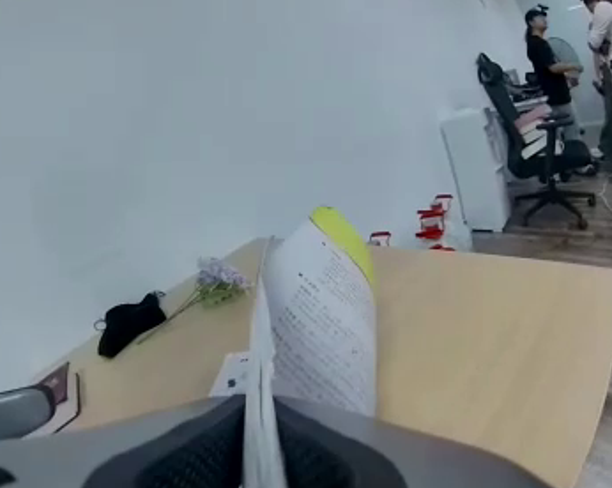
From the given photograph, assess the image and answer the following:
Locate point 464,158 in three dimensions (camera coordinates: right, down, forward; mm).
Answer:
(1123, -608, 1787)

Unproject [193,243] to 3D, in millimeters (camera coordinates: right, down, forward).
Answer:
(-407, -8, 919)

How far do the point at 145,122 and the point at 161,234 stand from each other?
0.405 metres

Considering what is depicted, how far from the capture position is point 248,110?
3.350 feet

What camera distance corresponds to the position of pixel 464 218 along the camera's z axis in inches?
77.67

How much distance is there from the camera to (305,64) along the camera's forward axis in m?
1.170

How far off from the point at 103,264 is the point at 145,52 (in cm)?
80.0

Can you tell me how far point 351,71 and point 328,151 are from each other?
510 millimetres

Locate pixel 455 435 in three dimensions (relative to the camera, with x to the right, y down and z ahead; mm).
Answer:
(124, 146, 173)

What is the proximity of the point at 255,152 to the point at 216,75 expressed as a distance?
35.2cm

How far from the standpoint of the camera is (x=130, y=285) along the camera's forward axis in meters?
0.788

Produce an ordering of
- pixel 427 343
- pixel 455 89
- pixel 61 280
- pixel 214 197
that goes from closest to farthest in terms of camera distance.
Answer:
pixel 427 343 → pixel 61 280 → pixel 214 197 → pixel 455 89

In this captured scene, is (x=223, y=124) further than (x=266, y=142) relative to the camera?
No

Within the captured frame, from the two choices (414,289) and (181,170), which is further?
(181,170)

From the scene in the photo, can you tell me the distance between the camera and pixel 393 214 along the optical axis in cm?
152.9

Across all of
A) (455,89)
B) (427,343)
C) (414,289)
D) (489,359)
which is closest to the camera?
(489,359)

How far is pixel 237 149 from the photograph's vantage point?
1002 mm

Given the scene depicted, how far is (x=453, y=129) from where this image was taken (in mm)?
1743

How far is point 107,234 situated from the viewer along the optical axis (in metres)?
0.740

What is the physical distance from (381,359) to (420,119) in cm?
180.7

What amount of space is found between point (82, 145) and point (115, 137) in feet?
0.388

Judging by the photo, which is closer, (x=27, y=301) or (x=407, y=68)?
(x=27, y=301)

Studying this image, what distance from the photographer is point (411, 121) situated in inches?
63.55
